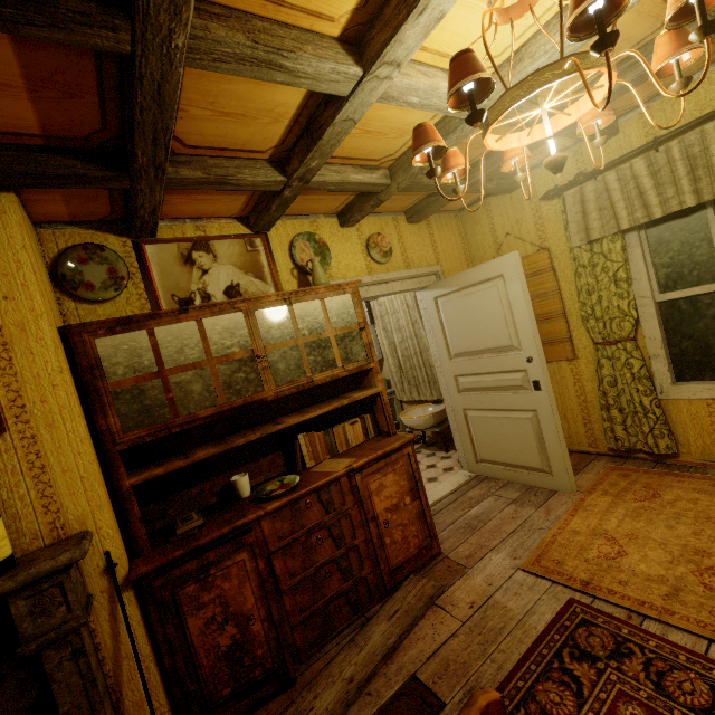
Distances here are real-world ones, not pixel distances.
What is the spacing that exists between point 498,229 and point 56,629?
14.6 ft

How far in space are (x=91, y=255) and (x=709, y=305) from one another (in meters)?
4.43

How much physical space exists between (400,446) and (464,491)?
4.64ft

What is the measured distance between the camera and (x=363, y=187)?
2590 mm

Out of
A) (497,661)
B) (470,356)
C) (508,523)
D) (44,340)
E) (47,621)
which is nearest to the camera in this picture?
(47,621)

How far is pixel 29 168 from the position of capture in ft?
5.02

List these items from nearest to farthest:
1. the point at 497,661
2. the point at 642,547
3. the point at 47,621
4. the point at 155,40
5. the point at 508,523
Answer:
the point at 155,40 < the point at 47,621 < the point at 497,661 < the point at 642,547 < the point at 508,523

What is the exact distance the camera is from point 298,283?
3.02 meters

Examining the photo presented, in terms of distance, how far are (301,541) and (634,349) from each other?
10.2ft

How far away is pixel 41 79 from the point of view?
49.5 inches

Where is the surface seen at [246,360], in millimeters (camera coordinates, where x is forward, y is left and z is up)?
(2201, 684, -17)

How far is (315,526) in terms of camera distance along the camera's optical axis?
2.24 meters

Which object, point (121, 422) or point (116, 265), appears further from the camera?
point (116, 265)

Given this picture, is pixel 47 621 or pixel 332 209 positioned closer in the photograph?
pixel 47 621

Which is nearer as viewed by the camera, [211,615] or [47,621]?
[47,621]

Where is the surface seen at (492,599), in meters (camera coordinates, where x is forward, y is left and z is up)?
(2.20, -0.83, -1.49)

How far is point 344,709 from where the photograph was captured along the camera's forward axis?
1.76 meters

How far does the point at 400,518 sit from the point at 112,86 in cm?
281

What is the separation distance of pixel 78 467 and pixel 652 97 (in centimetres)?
439

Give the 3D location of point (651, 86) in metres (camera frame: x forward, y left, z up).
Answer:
(2.49, -2.05, 1.89)

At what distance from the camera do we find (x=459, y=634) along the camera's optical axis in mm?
2023

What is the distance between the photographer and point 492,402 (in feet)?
11.4

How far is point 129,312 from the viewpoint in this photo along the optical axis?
7.68 feet
